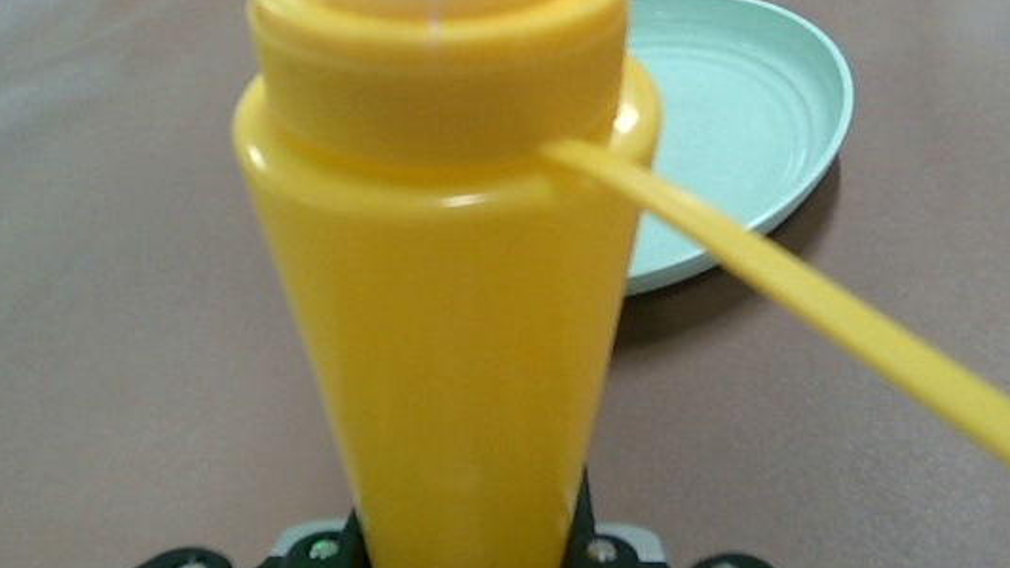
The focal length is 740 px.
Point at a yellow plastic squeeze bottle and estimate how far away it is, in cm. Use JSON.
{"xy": [439, 19], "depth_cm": 6.1}
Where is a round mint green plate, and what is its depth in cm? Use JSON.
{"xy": [754, 86], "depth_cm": 31.6}
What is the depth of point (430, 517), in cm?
9.5
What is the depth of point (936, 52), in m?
0.313
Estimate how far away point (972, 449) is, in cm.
18.8
